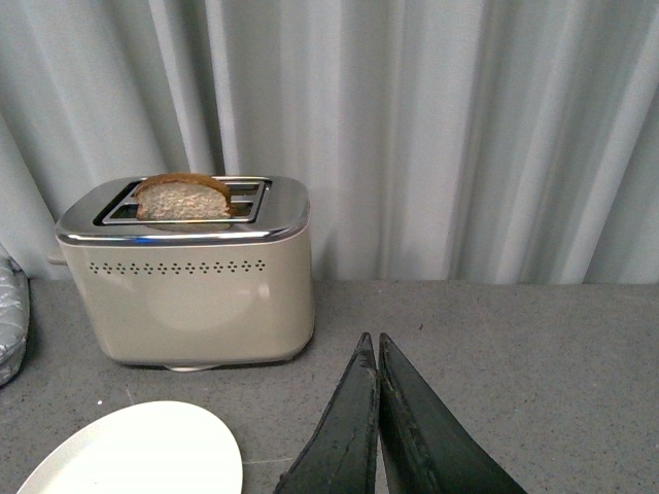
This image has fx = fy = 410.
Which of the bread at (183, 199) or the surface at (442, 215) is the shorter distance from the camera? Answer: the bread at (183, 199)
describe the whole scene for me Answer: A cream toaster with a shiny metal top stands on a grey speckled counter, with a slice of bread sticking out of one slot. A white round plate is at the lower left and a crinkled silvery item is partly visible at the left edge. Dark gripper fingers reach in from the bottom, and a pale grey curtain hangs behind.
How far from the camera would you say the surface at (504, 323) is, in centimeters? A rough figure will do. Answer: 54 cm
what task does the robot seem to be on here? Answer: handling toast
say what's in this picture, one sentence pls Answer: A cream and chrome toaster with a slice of bread in it sits on a grey speckled surface, with a white plate and dark gripper fingers in front.
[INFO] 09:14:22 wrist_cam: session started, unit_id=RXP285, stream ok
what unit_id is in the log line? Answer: The unit_id is RXP285.
